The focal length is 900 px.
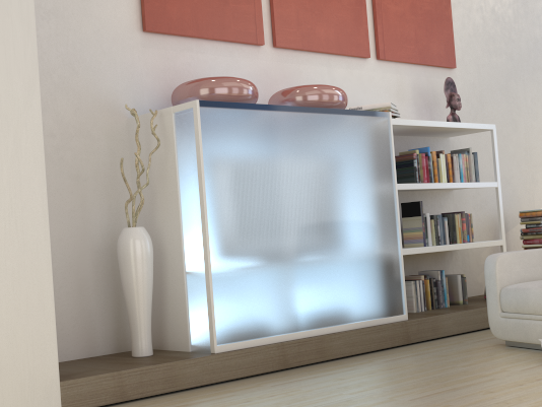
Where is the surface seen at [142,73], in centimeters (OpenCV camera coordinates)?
(-80, -80, 555)

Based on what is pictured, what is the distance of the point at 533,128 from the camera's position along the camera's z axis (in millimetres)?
8588

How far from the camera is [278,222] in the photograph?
530 centimetres

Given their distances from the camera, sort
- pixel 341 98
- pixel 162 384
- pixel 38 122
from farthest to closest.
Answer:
pixel 341 98, pixel 162 384, pixel 38 122

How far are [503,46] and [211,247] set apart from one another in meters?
4.53

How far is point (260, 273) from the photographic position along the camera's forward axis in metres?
5.16

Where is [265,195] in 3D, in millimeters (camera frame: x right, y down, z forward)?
(-34, -47, 5242)

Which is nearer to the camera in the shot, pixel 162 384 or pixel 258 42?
pixel 162 384

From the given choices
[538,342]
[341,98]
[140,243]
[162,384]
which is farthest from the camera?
[341,98]

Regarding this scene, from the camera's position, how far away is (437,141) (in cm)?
756

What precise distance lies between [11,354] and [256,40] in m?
3.00

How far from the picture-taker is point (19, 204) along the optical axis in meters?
4.13

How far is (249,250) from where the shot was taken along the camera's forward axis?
5121 millimetres

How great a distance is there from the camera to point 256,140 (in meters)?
5.23

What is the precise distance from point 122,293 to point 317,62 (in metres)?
2.39

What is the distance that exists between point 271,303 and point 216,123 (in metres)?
1.09

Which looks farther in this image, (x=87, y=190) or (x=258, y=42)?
(x=258, y=42)

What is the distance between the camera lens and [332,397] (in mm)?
4226

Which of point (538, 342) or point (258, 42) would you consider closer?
point (538, 342)

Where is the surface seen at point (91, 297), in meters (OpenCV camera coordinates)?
(-1.04, 0.55, 5.17)

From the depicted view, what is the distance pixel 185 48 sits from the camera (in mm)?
5798

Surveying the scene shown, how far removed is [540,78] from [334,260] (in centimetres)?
413

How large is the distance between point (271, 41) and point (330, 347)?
87.5 inches
